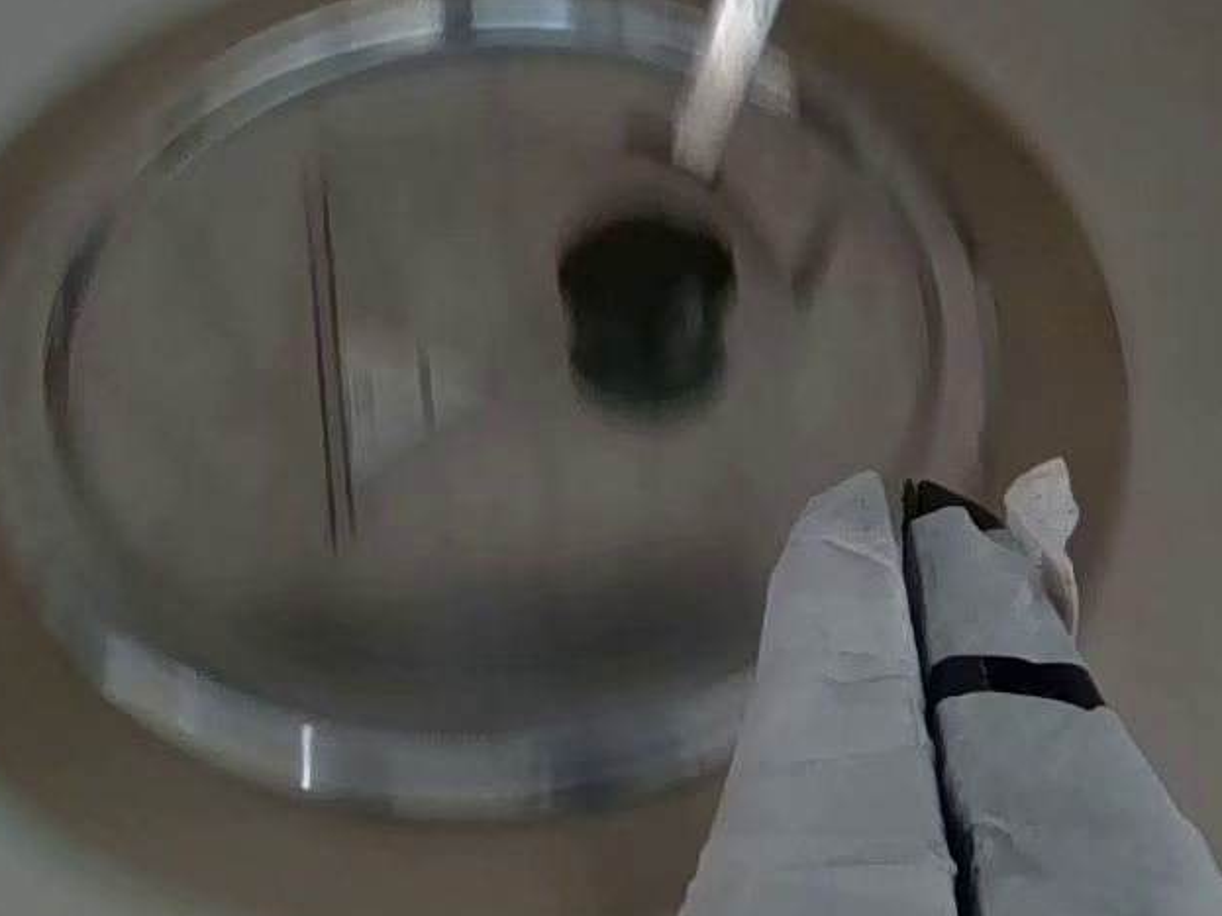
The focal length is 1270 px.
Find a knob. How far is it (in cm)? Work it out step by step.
Pixel: (648, 308)
Endpoints: (634, 417), (653, 214)
Size in the image = √((653 − 634)² + (417 − 214)²) = 204 px
Physical size ≈ 4.9 cm
Depth = focal length × physical size ÷ size in the image = 1270 × 4.9 ÷ 204 = 30.5 cm
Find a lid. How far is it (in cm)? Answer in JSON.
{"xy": [420, 456], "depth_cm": 30.6}
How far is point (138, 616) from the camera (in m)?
0.280
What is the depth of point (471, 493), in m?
0.302
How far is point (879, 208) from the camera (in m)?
0.354
